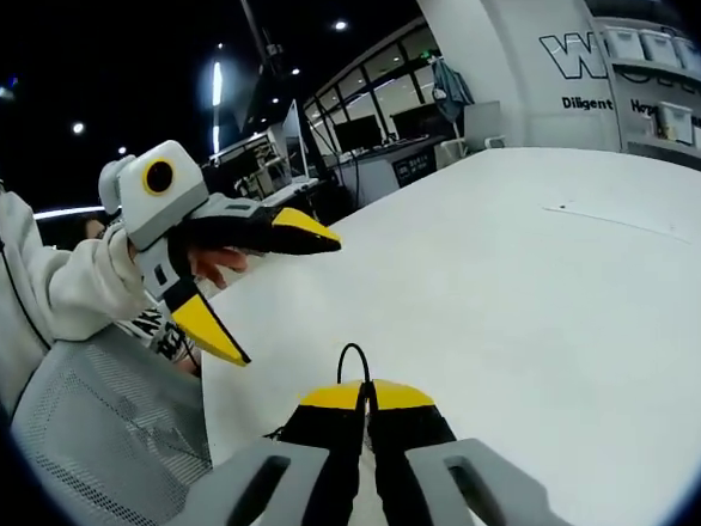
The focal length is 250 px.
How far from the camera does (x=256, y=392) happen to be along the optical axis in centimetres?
23.4

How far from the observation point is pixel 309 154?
0.690 meters

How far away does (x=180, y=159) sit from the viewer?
0.492 ft

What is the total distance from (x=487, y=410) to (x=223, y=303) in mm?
501

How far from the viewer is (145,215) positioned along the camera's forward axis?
0.135 meters

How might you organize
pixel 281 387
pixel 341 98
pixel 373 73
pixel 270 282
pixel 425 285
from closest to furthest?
1. pixel 281 387
2. pixel 425 285
3. pixel 270 282
4. pixel 373 73
5. pixel 341 98

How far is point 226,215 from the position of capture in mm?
172

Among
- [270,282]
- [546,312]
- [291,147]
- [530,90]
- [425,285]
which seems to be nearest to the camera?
[546,312]

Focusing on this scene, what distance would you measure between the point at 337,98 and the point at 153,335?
15.977 feet

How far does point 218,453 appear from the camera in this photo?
0.169 meters

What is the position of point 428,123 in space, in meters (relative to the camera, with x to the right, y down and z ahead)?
(0.790, -1.425, 2.216)

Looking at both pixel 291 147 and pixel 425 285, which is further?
pixel 291 147

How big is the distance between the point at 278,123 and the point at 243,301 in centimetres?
484.9

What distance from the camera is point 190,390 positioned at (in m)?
0.259

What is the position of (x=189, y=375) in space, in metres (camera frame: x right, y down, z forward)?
(-0.233, 0.162, 0.284)

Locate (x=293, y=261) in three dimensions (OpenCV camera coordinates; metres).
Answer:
(-0.120, -0.004, 0.525)

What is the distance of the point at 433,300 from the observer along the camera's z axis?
0.264 meters

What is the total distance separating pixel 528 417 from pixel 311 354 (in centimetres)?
21.8

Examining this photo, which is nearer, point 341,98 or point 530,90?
point 530,90

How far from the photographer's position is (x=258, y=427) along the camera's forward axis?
7.54 inches

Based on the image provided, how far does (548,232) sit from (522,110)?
2.054 meters

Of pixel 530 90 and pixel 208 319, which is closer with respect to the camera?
pixel 208 319

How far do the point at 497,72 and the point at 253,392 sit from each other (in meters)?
2.531
